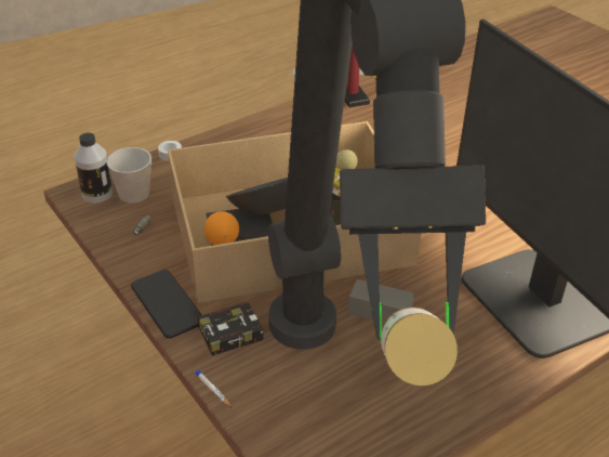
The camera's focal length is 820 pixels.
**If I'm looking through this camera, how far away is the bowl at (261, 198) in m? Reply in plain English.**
About 1.43 m.

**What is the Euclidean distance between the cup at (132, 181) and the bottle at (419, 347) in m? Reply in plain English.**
~0.93 m

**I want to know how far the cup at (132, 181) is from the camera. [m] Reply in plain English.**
Around 1.57 m.

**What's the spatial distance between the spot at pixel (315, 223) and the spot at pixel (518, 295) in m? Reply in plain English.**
Somewhere around 0.45 m.

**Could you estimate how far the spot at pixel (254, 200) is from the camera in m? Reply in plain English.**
Depth: 1.44 m.

